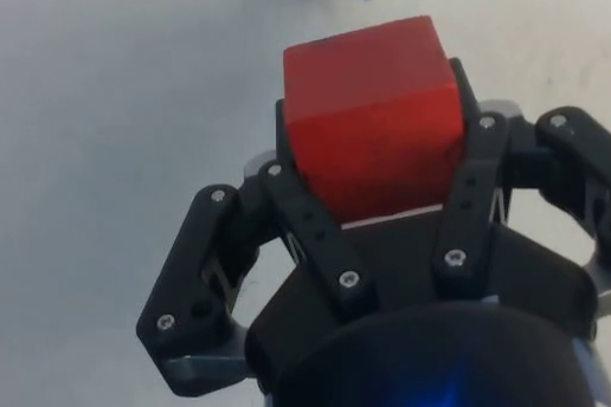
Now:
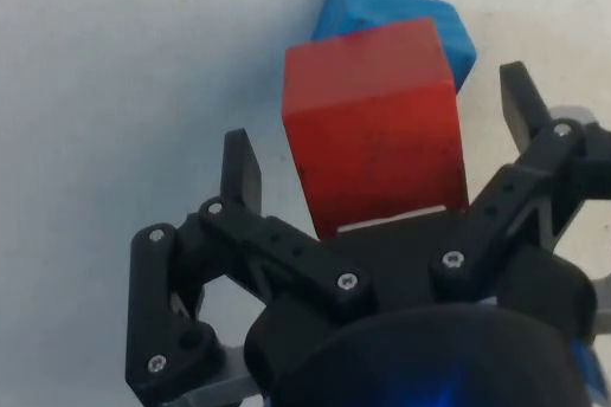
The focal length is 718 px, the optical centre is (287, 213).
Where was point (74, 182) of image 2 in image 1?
[51, 37]
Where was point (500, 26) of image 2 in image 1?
out of view
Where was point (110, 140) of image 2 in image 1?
out of view
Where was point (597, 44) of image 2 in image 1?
out of view
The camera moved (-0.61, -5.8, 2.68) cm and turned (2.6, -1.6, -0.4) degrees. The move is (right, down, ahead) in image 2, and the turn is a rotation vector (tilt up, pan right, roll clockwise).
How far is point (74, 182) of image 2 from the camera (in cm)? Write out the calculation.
Match in image 1: (51, 37)
Lens distortion: small
Corrected for the turn = (51, 37) rotated by (-2.6, 1.6, 0.4) degrees = (76, 71)
Disparity in y = 71 - 182 = -111 px
Pixels from centre = 71 - 213 = -142 px
Depth = (focal length * move down - pixels from centre * move ahead) / disparity = (718 * (-5.8) - (-142) * 2.68) / (-111) = (-4164.4 - (-380.56)) / (-111) = -3783.84 / (-111) = 34.1 cm
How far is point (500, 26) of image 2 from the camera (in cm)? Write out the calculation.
Match in image 1: out of view, so can't triangulate
Depth by eye ~ 29.2 cm
